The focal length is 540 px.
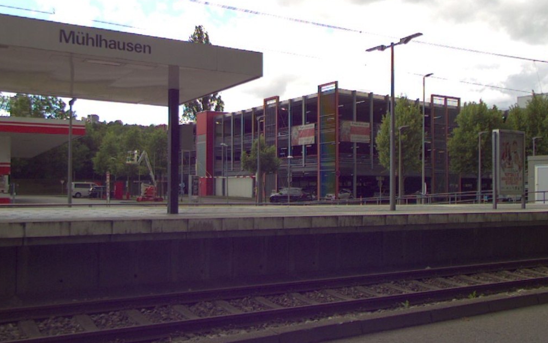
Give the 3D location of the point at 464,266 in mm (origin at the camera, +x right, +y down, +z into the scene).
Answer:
(3680, 1772, 10823)

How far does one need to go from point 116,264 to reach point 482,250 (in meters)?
9.09

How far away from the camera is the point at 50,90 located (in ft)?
36.5

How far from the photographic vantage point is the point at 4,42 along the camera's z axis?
23.6 ft

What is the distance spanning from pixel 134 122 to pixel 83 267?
6518 cm

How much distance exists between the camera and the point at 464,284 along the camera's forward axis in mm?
8443

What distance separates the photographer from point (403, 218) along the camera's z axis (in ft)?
35.7

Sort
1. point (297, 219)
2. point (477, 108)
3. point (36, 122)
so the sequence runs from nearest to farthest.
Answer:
1. point (297, 219)
2. point (36, 122)
3. point (477, 108)

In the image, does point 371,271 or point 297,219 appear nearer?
point 297,219

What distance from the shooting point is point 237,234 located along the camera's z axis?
945cm

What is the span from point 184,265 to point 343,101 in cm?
5527

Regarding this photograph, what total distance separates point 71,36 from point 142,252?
338cm

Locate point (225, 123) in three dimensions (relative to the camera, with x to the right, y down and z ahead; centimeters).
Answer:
(-699, -664, 7636)

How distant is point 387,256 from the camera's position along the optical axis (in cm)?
1159

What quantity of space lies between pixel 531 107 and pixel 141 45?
191 feet

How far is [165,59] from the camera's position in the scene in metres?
8.42

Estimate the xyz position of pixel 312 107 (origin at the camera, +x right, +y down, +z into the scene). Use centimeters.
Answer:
(468, -761, 6783)

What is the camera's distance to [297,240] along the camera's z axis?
10.3 meters

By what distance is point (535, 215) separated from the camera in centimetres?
1359

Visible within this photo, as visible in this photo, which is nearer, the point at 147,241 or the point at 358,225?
the point at 147,241

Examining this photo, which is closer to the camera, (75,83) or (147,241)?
(147,241)

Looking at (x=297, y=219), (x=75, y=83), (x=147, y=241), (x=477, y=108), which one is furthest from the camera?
(x=477, y=108)

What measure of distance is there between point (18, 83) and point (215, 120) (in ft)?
214
